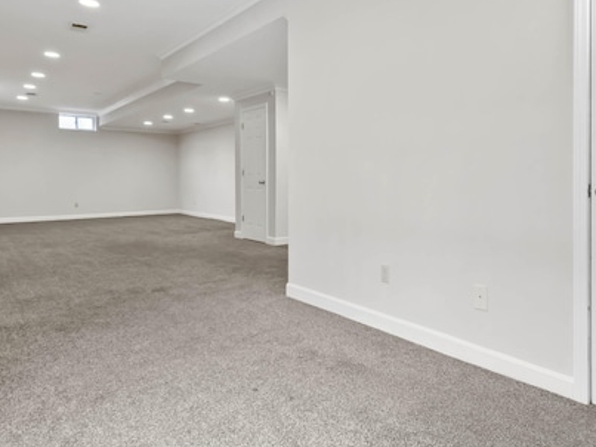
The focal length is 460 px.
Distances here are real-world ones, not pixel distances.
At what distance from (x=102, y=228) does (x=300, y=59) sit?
7265 millimetres

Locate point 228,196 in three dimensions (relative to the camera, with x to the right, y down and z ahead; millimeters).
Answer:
(-1525, -639, 10831)

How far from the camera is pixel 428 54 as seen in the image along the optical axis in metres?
2.41

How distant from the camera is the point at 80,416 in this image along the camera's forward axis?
6.59 feet

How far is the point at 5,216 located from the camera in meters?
11.1

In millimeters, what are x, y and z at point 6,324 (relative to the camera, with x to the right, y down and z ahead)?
(-1871, 652, 3355)

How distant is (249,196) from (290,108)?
4.08 meters

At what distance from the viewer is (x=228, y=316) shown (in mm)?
3326

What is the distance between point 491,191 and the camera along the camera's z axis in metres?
2.14

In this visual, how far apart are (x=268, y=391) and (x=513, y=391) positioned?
42.8 inches

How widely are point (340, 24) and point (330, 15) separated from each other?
15cm

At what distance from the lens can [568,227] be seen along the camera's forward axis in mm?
1839

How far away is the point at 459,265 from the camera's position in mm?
2338

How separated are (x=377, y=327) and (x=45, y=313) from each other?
7.88 ft

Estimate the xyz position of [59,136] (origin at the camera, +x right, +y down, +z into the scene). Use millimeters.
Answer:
(-5432, -2036, 11531)

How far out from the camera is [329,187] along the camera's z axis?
3.26m

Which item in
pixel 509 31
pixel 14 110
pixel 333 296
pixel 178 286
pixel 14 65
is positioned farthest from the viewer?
pixel 14 110

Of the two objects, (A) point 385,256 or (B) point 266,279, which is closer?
(A) point 385,256

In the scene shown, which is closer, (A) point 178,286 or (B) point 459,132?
(B) point 459,132

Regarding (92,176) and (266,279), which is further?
(92,176)

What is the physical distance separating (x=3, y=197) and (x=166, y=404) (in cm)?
1077

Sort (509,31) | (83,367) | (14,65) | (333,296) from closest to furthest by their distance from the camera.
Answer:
(509,31) → (83,367) → (333,296) → (14,65)

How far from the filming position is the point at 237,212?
315 inches
